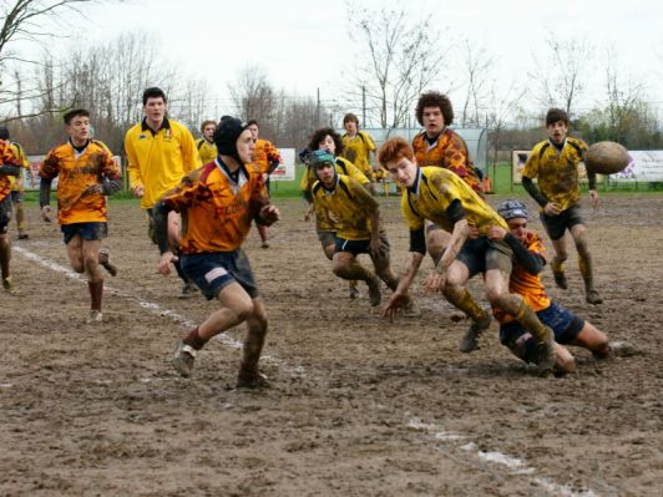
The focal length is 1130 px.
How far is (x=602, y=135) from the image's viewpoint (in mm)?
46817

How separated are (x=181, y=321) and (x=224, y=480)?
5.46 m

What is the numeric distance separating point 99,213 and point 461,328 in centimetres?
368

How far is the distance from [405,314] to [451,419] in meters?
4.53

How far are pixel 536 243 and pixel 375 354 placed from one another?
152cm

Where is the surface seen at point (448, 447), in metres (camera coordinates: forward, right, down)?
(5.71, 0.59, 1.01)

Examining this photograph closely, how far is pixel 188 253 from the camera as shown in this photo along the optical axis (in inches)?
285

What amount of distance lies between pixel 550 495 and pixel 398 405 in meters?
1.98

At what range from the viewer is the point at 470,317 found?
847 centimetres

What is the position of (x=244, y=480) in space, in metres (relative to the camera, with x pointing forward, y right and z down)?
(5.16, -0.39, 1.06)

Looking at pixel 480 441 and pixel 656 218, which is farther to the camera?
pixel 656 218

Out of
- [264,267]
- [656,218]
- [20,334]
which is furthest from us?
[656,218]

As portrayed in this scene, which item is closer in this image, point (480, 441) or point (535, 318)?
point (480, 441)

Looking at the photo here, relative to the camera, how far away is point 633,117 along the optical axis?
47.6 meters

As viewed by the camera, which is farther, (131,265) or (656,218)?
(656,218)

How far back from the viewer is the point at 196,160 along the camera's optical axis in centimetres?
1184

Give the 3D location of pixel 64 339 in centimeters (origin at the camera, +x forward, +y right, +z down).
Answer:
(965, -227, 77)

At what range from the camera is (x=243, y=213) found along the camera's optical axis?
23.7 ft

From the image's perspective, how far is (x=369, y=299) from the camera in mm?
11918

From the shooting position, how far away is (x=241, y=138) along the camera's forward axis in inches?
280

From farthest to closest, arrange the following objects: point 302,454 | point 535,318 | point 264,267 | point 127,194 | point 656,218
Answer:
point 127,194 → point 656,218 → point 264,267 → point 535,318 → point 302,454

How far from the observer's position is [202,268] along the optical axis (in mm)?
7181

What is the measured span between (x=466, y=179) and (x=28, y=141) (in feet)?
137
